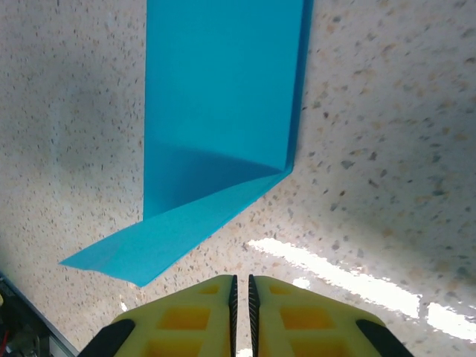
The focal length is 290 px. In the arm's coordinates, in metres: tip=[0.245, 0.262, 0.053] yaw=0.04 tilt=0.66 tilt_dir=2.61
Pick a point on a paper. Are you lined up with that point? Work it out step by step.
Paper: pixel (225, 61)
Where the gripper would land if lowered straight down: (298, 247)
Offset right in the image ≈ -0.036 m
Offset up in the image ≈ 0.085 m
Image right, in the arm's axes = (cos(yaw), sin(yaw)) = (cos(0.04), sin(0.04)) = (0.999, 0.040)
Image up, in the arm's axes = (-sin(yaw), cos(yaw)) = (-0.040, 0.999)
Move = offset right × image right + offset up × image up = -0.036 × (0.999, 0.040) + 0.085 × (-0.040, 0.999) = (-0.039, 0.083) m
Target = tip + move = (0.245, 0.262) + (-0.039, 0.083) = (0.206, 0.345) m
Distance to move = √((-0.039)² + 0.083²) = 0.092 m
Lined up (within 0.02 m)? 0.092 ≥ 0.02, so no
